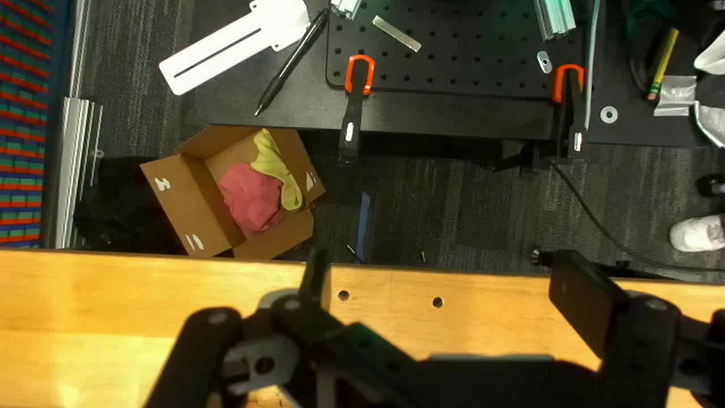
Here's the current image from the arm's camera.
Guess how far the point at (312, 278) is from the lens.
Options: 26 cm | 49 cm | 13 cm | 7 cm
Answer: 13 cm
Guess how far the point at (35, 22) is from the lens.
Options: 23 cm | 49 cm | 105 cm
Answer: 105 cm
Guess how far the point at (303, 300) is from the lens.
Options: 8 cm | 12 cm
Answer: 12 cm
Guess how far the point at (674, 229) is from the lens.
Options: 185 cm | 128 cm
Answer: 128 cm
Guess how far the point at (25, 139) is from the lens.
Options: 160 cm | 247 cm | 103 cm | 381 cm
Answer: 103 cm
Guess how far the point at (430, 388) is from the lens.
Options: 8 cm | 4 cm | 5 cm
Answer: 8 cm
